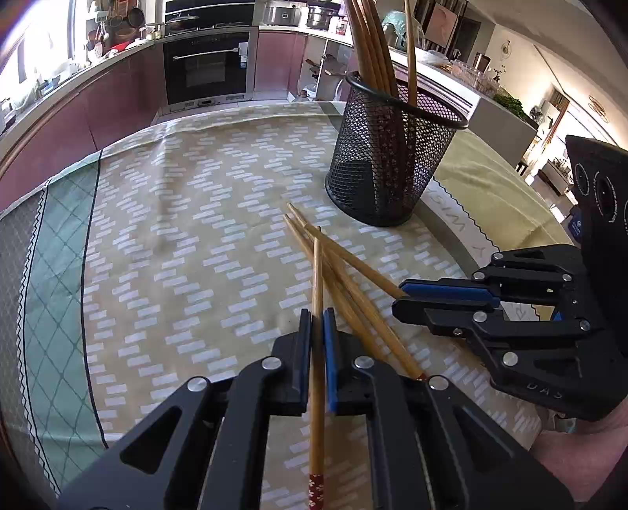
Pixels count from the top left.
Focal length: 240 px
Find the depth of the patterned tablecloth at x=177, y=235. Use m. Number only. 0.145
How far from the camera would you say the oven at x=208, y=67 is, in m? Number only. 1.467
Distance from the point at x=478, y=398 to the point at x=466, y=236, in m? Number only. 0.144
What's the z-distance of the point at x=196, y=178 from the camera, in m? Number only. 0.179
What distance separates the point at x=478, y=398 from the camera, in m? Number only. 0.112
